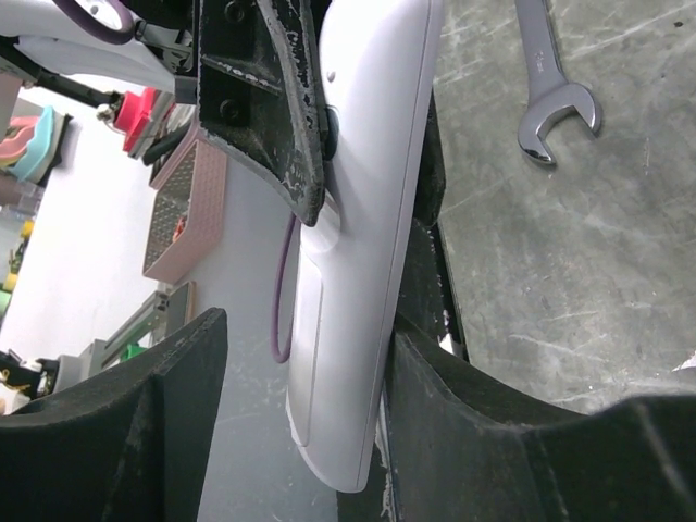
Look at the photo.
Operator: What's the straight distance from the wrench located at (558, 98) over to the point at (332, 295)?
Robot: About 242 millimeters.
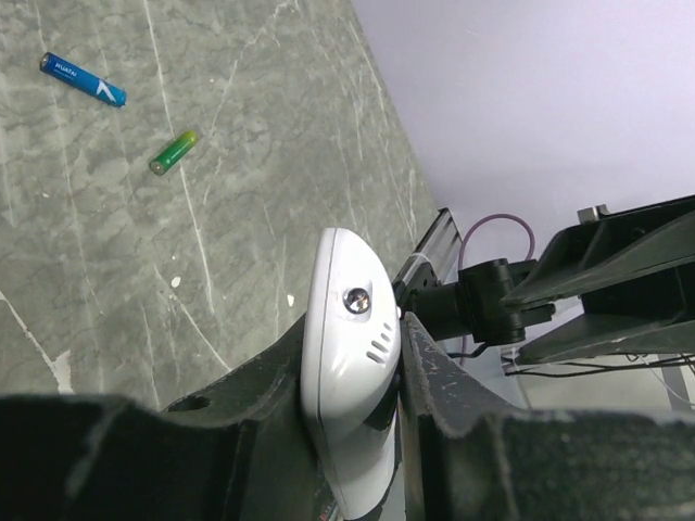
Operator: What's the straight distance from the blue battery located at (84, 79) over to the point at (368, 61)?
Robot: About 473 millimeters.
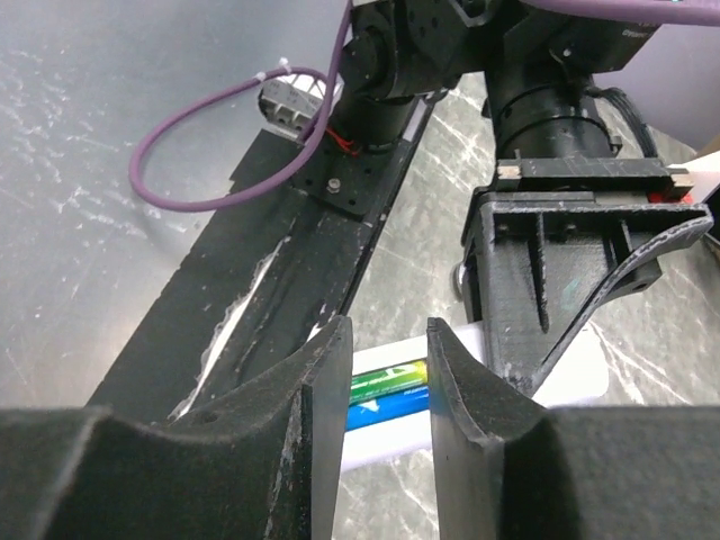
Operator: What's the straight distance from the point at (375, 89) over to the batteries located at (385, 394)?
Robot: About 255 millimeters.
